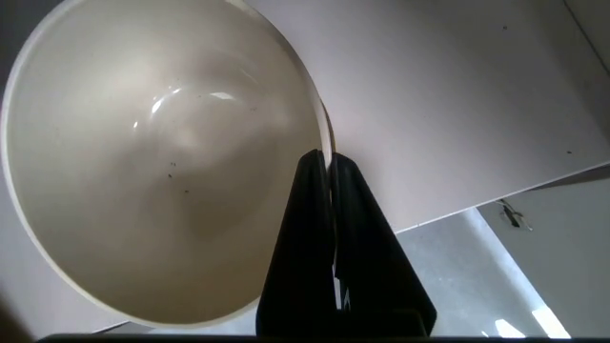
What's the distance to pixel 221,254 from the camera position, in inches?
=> 7.1
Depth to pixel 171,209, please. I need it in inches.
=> 7.7
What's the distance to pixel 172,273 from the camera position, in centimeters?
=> 17.1
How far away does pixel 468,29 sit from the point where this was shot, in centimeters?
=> 21.8
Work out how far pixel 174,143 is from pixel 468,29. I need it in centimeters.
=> 21.5
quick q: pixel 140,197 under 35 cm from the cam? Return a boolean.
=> True
